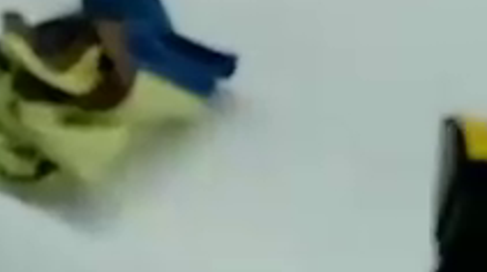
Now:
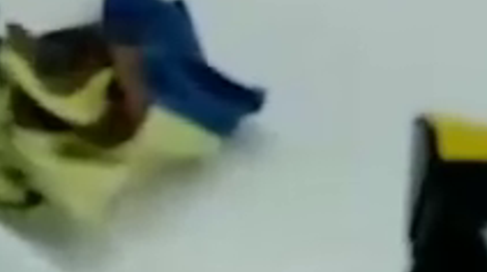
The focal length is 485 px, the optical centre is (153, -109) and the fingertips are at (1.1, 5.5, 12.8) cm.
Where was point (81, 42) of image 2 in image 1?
[69, 27]
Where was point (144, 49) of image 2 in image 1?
[126, 25]
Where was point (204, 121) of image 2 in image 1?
[185, 82]
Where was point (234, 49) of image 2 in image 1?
[205, 24]
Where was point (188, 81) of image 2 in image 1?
[167, 50]
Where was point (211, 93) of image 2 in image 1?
[189, 58]
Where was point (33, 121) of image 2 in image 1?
[38, 94]
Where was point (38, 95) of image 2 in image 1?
[40, 72]
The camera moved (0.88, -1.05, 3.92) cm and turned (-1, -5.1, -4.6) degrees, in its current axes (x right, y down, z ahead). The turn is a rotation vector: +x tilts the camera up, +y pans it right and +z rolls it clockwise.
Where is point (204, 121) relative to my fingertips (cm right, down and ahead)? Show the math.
In image 1: (185, 82)
Lens distortion: too large to triangulate
Estimated depth: about 25.4 cm
Right of the camera: about 2.9 cm
Down from the camera: about 13.1 cm
Offset = (right, down, depth) - fingertips = (2.9, 13.1, 25.4) - (1.1, 5.5, 12.8) = (1.8, 7.6, 12.6) cm
Between the fingers? no
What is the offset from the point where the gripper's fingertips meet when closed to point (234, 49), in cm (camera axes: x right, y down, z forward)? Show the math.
In image 1: (205, 24)
Lens distortion: too large to triangulate
Estimated depth: about 36.6 cm
Right of the camera: about 6.4 cm
Down from the camera: about 12.5 cm
Offset = (right, down, depth) - fingertips = (6.4, 12.5, 36.6) - (1.1, 5.5, 12.8) = (5.3, 7.0, 23.8) cm
Between the fingers? no
